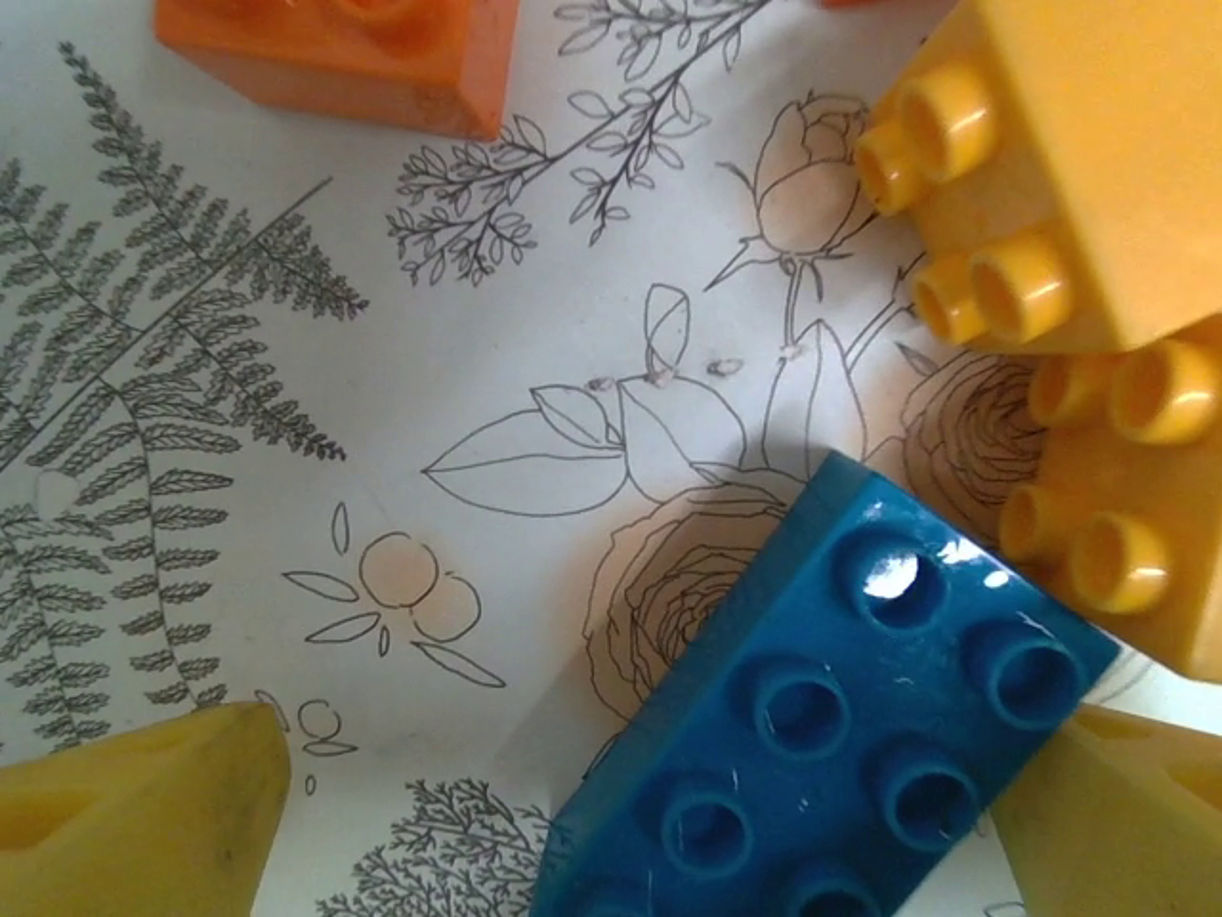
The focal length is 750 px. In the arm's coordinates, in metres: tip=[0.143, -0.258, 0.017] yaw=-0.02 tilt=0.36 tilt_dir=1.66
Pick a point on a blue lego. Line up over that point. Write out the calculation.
Blue lego: pixel (839, 746)
Going straight down, the gripper lands at: (631, 731)
Error right in the image ≈ 0.022 m
Error up in the image ≈ 0.005 m (measured parallel to the ground, though from here the point appears below the landing spot)
Image right, in the arm's axes = (cos(yaw), sin(yaw)) = (cos(-0.02), sin(-0.02)) = (1.000, -0.020)
Image up, in the arm's axes = (-sin(yaw), cos(yaw)) = (0.020, 1.000)
Move = error right · image right + error up · image up = 0.022 · (1.000, -0.020) + 0.005 · (0.020, 1.000) = (0.022, 0.005) m
Goal = tip + move = (0.143, -0.258) + (0.022, 0.005) = (0.165, -0.253) m
Distance to move = √(0.022² + 0.005²) = 0.023 m
Lined up to begin with (within 0.02 m)? 0.023 ≥ 0.02, so no
